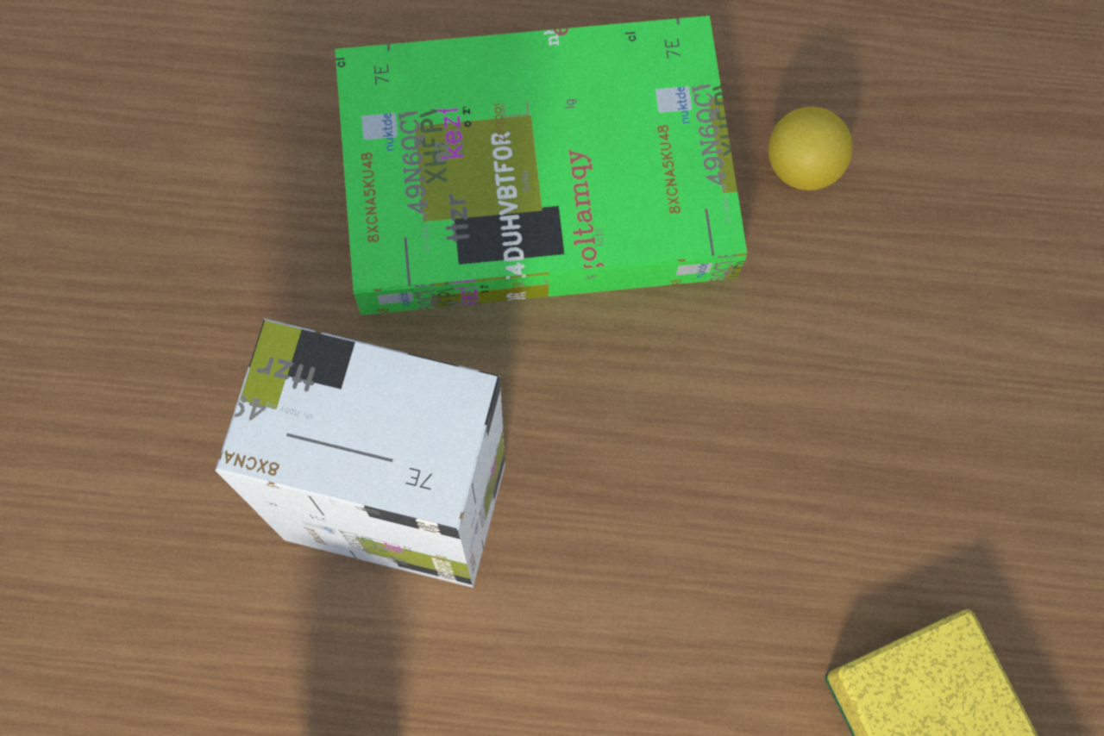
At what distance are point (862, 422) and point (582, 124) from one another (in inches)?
8.15

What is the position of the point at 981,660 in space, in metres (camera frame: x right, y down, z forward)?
(0.196, 0.134, 0.650)

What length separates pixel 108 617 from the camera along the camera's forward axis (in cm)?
68.2

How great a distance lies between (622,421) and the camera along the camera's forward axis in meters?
0.714

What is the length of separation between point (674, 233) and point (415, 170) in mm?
134

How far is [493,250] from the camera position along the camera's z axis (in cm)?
70.2

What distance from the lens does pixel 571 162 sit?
0.716 metres

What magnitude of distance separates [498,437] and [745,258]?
0.171m

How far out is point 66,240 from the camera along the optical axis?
0.736 metres

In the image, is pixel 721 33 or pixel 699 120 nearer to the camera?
pixel 699 120

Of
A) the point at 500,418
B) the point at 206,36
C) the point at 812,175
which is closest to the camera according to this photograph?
the point at 500,418

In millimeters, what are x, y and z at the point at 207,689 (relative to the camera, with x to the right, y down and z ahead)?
(-163, 153, 674)

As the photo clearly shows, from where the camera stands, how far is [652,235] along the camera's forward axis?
70.6 centimetres

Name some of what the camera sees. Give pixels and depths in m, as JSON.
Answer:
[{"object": "book", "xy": [536, 165], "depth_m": 0.715}, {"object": "box", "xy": [367, 451], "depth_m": 0.539}]

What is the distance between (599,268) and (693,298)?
0.197 ft

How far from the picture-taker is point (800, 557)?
697mm

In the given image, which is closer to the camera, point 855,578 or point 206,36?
point 855,578

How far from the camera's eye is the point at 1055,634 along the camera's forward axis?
689 mm
